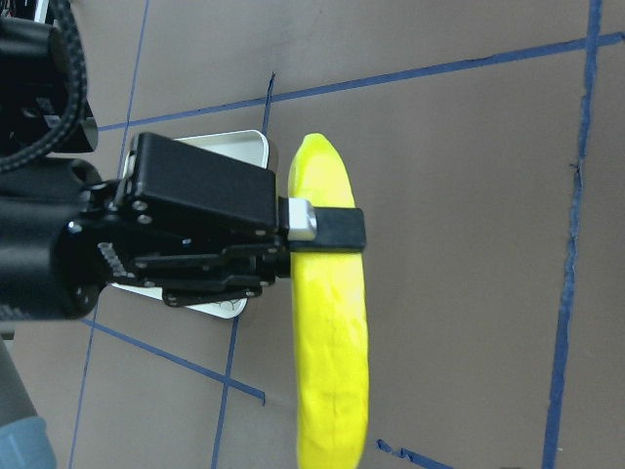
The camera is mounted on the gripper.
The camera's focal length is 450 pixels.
What's the length of the vector from point (435, 272) to point (566, 106), in centimeters? Leave out the unit.
Answer:
18.9
What's the length of the vector from point (37, 55) to point (56, 173), in centimeters? Leave out the unit.
Answer:
4.7
What's the length of the vector from point (258, 327) to point (152, 426), in centimeters? Leave out the unit.
Answer:
27.8
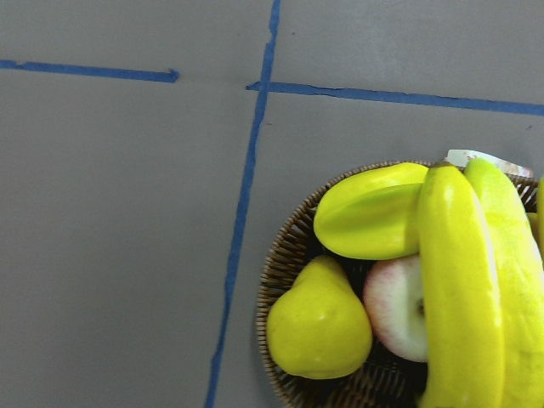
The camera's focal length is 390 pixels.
What's the length of the vector from point (297, 267) to point (221, 327), in centimeters? Leave out the unit.
Answer:
8.9
What's the length of the vector from point (467, 126) to point (235, 194), in centimeters? Leave out the unit.
Answer:
21.9
What's the length of the vector from point (152, 298) to point (30, 102), in centimeters? Leave out the unit.
Answer:
24.2
